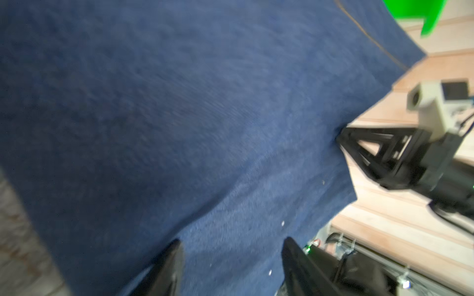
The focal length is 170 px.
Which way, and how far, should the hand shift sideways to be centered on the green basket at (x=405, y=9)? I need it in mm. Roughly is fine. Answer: right 179 mm
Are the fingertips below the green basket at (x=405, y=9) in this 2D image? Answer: yes
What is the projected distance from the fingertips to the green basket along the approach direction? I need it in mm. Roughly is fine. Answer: 153 mm
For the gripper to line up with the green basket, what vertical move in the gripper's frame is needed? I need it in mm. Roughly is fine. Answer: up 133 mm
